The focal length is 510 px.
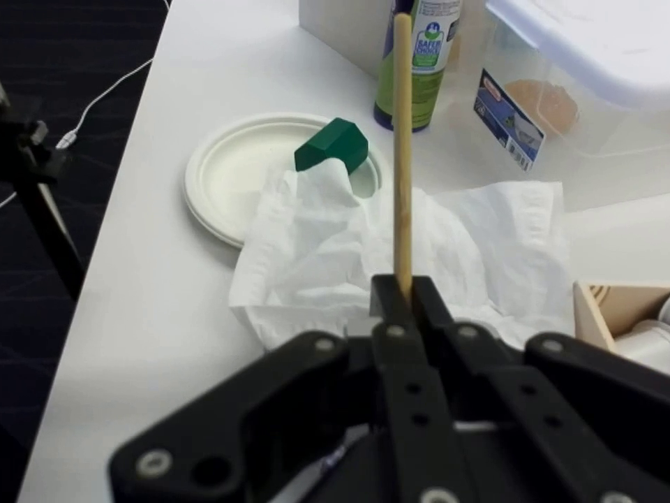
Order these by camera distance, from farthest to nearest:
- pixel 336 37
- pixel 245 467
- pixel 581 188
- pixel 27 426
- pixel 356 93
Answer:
pixel 27 426, pixel 336 37, pixel 356 93, pixel 581 188, pixel 245 467

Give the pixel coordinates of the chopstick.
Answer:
(403, 154)

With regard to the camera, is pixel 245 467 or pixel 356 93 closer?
pixel 245 467

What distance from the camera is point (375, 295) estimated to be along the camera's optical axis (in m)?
0.160

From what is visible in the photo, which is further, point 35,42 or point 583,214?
point 35,42

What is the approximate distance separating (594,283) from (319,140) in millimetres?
195

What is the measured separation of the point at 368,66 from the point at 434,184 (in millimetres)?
168

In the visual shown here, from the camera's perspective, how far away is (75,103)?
176.0 cm

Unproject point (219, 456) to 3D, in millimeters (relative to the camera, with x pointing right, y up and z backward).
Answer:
(-20, -35, -86)

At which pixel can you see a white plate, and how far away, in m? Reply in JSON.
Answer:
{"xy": [220, 179], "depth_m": 0.374}

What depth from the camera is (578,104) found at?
13.19 inches

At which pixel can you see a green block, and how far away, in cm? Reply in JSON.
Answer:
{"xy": [334, 146], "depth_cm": 36.0}

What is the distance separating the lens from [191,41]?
51.6cm

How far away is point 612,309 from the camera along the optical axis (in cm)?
28.2

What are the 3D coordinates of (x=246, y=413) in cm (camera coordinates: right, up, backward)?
(-1.7, -3.0, -9.5)

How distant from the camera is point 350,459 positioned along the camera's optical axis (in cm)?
8.9

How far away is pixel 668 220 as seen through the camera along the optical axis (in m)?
0.407

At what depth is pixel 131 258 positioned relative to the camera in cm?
32.1

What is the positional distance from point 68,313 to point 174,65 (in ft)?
2.972

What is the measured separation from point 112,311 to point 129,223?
7.2 centimetres
